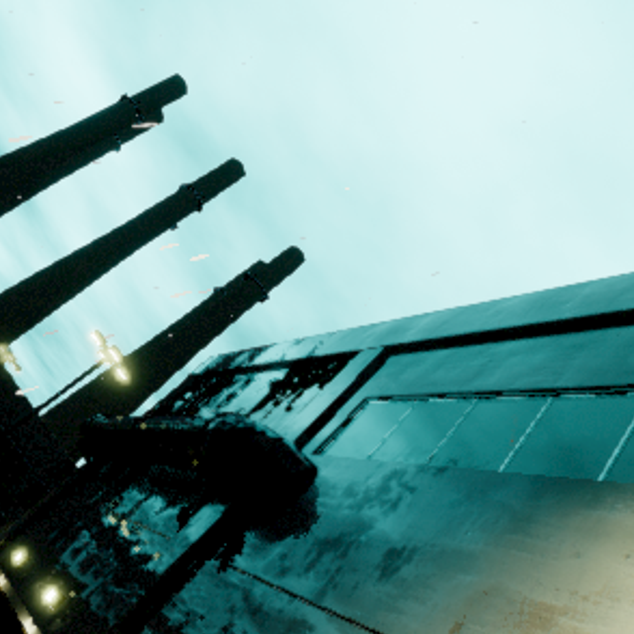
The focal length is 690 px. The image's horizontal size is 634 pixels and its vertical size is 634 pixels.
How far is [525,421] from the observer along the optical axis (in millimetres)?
9472

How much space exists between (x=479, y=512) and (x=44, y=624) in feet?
30.8

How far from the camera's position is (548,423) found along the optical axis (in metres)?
9.08

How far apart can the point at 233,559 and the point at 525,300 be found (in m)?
6.08

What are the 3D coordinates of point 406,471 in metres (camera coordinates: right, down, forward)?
(1.27, 2.00, 10.13)

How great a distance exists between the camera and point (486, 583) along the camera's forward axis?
7317 millimetres

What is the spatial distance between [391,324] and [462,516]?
7139mm

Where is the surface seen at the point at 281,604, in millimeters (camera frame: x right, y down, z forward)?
(-402, 3377, 9396)

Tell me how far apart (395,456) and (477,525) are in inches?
115

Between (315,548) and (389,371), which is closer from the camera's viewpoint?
(315,548)

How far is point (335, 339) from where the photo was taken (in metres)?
17.0

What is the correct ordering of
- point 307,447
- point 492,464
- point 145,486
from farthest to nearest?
point 145,486
point 307,447
point 492,464

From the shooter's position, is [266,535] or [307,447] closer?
[266,535]

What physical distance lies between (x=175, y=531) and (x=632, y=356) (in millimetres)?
8810

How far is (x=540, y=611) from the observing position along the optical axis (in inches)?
260

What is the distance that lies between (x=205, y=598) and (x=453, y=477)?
4.10 m

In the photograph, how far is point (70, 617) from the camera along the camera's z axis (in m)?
13.5

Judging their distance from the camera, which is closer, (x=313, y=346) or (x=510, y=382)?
(x=510, y=382)

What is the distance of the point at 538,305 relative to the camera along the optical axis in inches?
443

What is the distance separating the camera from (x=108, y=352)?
3014 cm

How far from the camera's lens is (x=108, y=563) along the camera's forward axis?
1454cm

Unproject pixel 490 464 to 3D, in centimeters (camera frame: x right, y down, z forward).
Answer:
(221, 175, 918)

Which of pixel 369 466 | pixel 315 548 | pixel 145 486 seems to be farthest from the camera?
pixel 145 486
